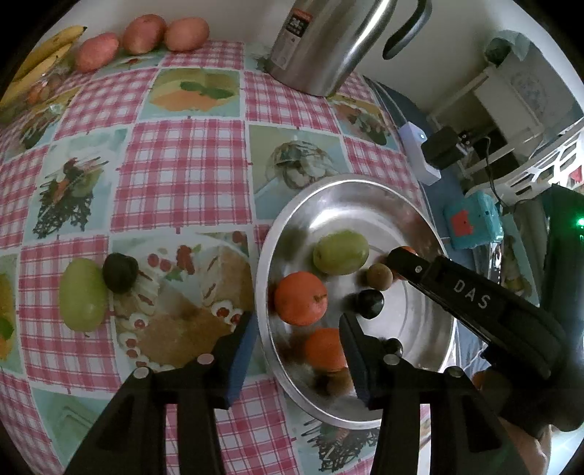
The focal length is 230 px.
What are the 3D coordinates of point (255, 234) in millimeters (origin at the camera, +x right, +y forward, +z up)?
(-33, 183, 19)

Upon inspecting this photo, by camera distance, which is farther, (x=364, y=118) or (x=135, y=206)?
(x=364, y=118)

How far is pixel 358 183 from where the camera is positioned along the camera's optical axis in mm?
200

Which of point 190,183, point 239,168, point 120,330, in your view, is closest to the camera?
point 120,330

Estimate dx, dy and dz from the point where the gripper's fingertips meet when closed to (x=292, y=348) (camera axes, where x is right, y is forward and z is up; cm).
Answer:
(-0.2, 3.4, -3.6)

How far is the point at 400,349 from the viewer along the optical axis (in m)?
0.19

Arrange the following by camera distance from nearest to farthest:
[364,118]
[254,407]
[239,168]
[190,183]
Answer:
[254,407] → [190,183] → [239,168] → [364,118]

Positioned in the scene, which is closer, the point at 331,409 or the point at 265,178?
the point at 331,409

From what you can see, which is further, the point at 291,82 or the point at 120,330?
the point at 291,82

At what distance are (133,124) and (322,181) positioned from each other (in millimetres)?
207

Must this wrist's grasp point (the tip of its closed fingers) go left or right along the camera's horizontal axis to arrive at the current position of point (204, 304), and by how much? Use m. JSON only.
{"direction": "left", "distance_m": 0.067}

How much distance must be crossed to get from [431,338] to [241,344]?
23.3 centimetres

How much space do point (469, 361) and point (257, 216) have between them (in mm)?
397

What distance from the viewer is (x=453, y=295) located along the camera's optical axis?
0.08 metres

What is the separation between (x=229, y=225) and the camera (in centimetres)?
17.6

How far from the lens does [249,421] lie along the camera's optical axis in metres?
0.14

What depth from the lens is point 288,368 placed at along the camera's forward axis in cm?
14.1

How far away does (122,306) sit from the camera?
0.13m

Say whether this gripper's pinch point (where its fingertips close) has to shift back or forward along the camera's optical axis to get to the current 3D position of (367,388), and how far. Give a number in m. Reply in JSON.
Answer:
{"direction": "back", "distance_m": 0.063}

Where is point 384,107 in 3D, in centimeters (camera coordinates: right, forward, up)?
(17.1, 34.0, 29.0)

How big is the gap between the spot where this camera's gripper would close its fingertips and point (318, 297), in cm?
2.8

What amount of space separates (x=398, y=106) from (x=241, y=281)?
1.624 ft

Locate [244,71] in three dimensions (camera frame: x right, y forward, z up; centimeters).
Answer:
(-7.4, 23.5, 26.8)

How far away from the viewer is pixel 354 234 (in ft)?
0.60

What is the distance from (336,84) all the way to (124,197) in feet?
1.04

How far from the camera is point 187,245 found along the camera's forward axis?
0.16 meters

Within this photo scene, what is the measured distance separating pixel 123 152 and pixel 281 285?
195 mm
